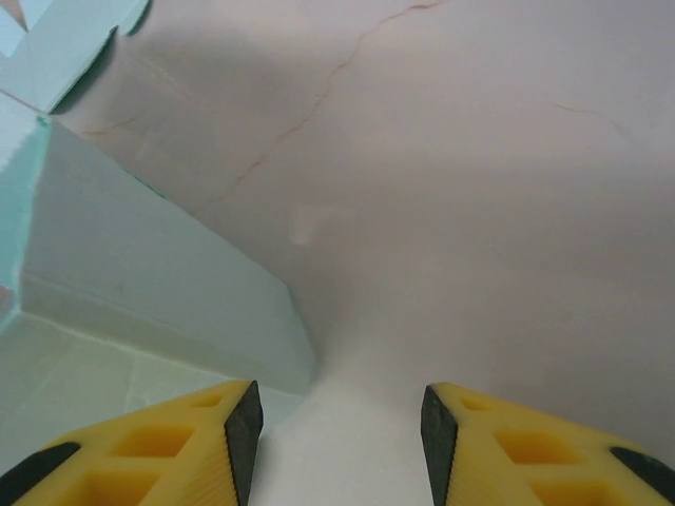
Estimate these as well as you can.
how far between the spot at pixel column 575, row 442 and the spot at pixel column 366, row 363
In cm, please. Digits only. 8.3
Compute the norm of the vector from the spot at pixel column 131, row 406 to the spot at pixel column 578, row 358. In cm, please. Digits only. 11.4
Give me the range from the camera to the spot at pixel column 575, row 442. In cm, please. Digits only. 6.4
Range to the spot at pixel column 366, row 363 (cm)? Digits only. 14.2
